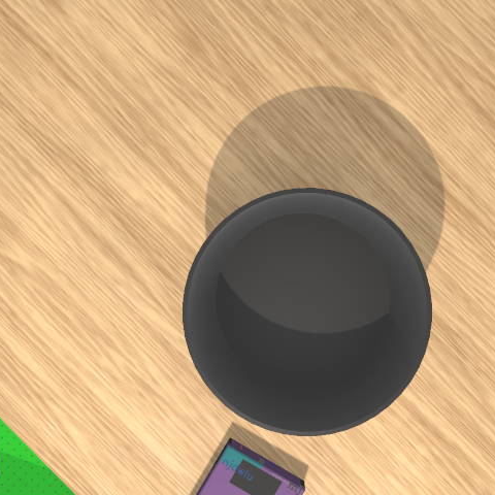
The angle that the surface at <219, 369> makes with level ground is 81°.
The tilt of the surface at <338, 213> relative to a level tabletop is 77°.
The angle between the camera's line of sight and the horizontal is 87°.
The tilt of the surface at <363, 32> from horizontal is 0°.
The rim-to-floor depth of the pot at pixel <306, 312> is 2.2 in.
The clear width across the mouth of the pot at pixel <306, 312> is 4.7 in.
